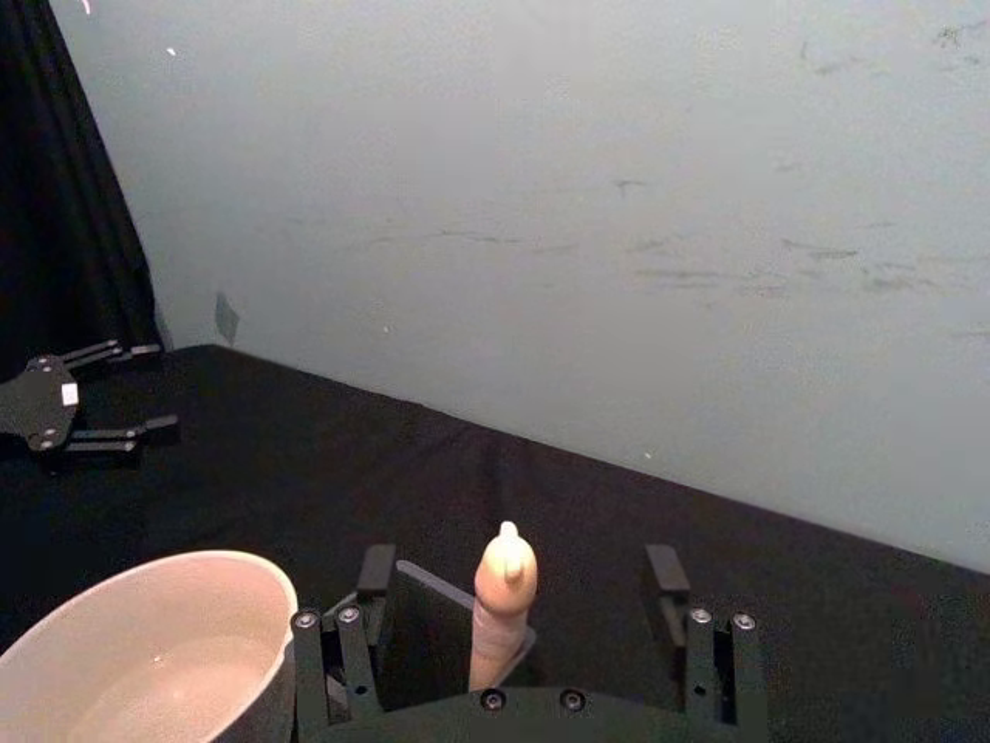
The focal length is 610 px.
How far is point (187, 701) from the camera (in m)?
0.297
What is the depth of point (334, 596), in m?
0.380
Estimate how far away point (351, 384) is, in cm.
69.7
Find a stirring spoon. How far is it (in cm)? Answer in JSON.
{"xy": [505, 607], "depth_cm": 16.1}
